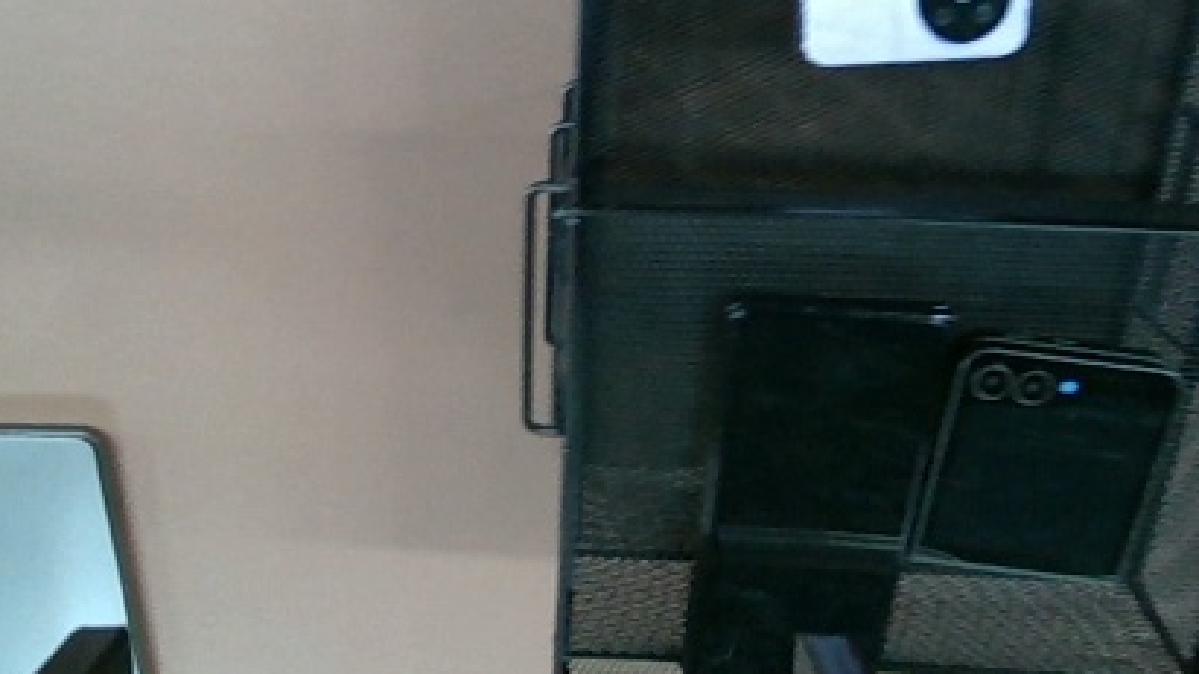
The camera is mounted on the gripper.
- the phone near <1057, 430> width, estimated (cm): 7.3
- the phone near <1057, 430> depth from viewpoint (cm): 36.4
